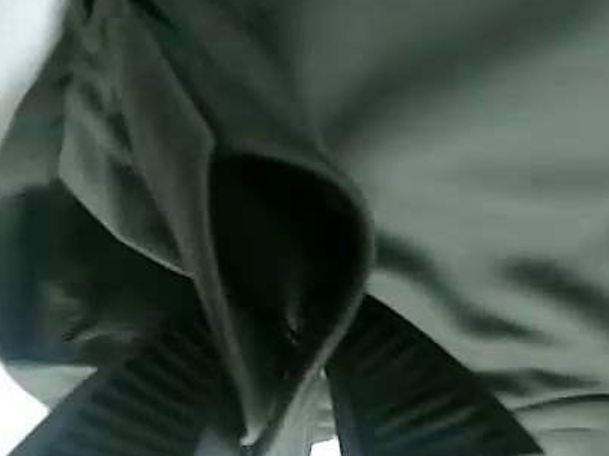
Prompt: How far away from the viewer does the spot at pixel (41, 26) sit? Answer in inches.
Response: 5.4

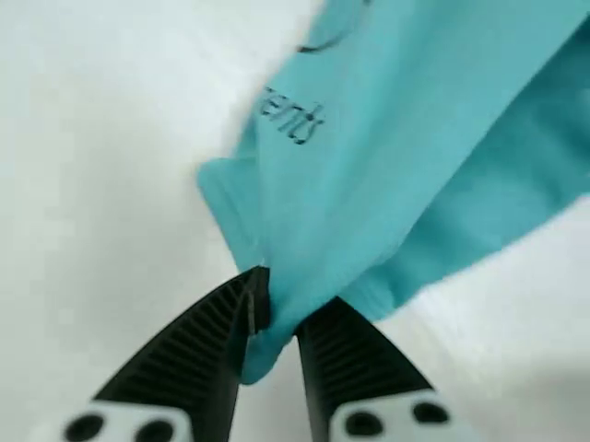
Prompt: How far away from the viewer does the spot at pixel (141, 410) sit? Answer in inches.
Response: 2.9

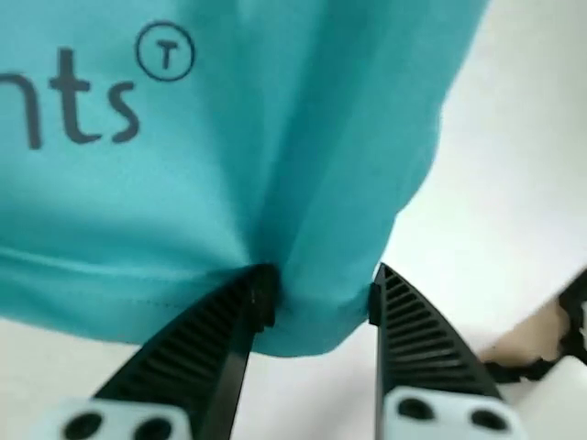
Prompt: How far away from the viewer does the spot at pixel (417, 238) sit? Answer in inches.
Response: 5.2

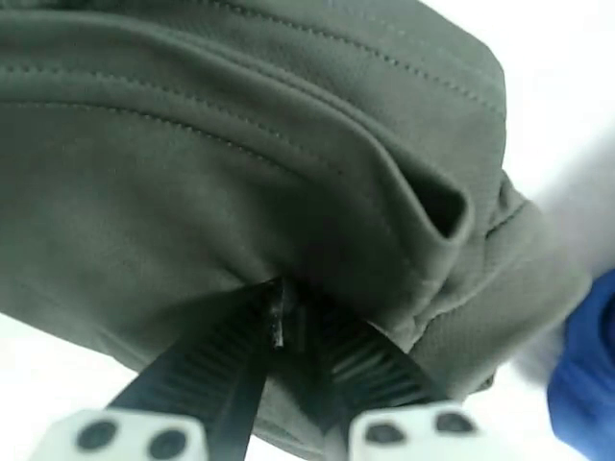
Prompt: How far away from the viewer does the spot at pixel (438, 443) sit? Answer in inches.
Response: 2.8

